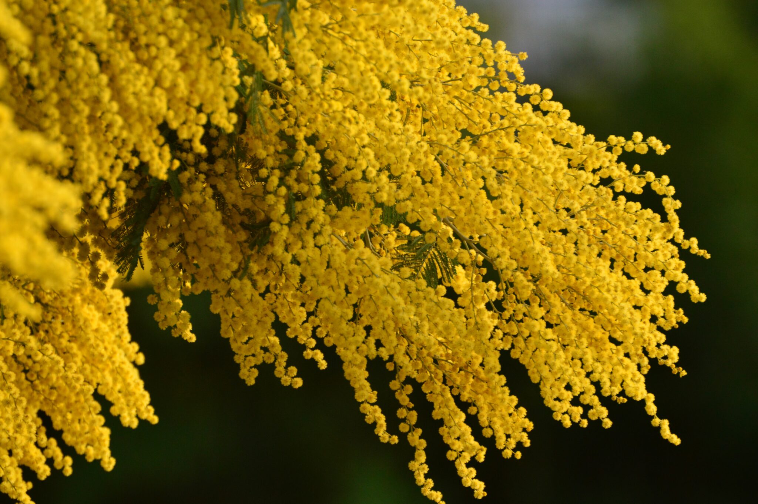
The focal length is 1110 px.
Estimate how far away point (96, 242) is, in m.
0.65
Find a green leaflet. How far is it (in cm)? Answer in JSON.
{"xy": [425, 261], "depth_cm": 67.1}
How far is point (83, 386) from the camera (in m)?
0.67
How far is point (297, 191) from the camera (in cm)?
61.4
